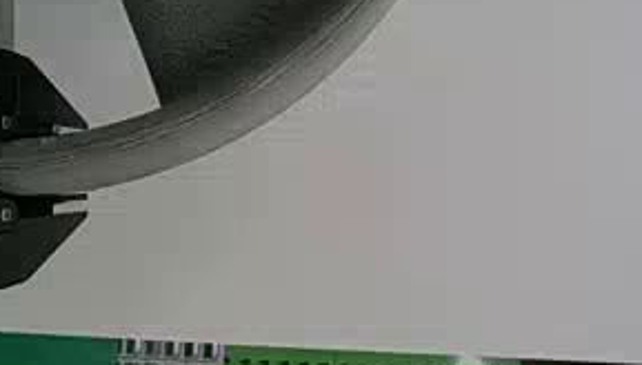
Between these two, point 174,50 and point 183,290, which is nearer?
point 174,50

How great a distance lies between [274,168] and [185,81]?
210mm

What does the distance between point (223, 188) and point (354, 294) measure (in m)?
0.12

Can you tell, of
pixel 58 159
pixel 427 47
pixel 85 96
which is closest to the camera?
pixel 58 159

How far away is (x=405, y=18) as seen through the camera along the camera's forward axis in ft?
1.17

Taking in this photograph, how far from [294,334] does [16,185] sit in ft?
0.84

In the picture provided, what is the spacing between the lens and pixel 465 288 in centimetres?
36.0

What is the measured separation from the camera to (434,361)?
1.26 meters

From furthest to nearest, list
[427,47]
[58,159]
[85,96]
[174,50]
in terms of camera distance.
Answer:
[427,47], [85,96], [174,50], [58,159]

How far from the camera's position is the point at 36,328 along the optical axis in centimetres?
31.6

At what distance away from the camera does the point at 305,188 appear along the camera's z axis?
34.4cm

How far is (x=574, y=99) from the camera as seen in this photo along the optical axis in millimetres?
374

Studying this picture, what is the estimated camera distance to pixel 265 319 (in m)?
0.34

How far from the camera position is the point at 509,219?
1.197 ft

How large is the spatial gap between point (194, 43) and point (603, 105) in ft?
1.14

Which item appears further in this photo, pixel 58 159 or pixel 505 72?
pixel 505 72

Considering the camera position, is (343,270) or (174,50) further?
(343,270)

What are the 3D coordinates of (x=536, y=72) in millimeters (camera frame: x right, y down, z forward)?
(160, -83, 370)

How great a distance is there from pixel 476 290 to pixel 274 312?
14.8 cm

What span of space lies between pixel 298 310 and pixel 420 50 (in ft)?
0.68

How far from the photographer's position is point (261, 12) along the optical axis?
0.14 meters

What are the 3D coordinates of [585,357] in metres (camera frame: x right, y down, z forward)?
(0.194, 0.129, 0.372)

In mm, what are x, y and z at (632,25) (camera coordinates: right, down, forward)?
(236, -120, 381)
